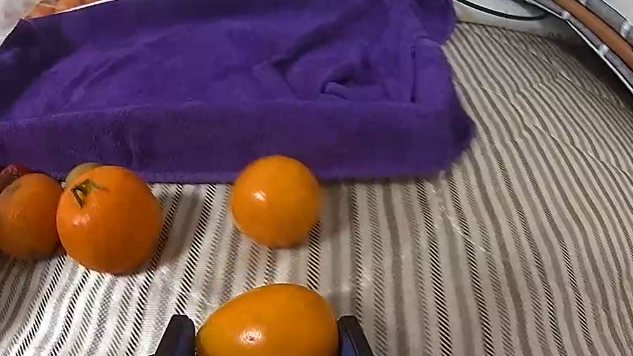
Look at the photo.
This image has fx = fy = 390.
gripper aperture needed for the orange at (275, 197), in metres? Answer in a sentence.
The span of the orange at (275, 197) from edge to edge is 0.033 metres.

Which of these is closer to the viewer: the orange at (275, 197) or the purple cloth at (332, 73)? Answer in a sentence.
Comparing how far the orange at (275, 197) and the purple cloth at (332, 73) are from the camera, the nearer is the orange.

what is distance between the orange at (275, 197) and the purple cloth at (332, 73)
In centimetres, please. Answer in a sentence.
As the crow flies, the orange at (275, 197) to the purple cloth at (332, 73) is 11.5 centimetres.

